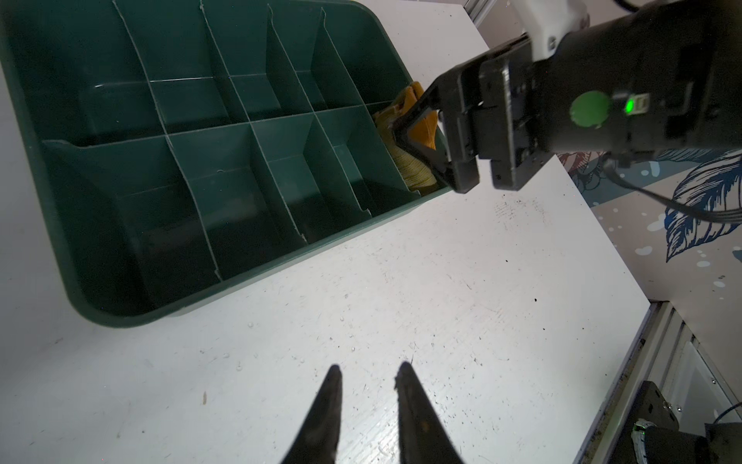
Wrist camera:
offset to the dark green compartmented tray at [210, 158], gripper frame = 14 centimetres to the left, then 3 centimetres up, then 17 centimetres forward.
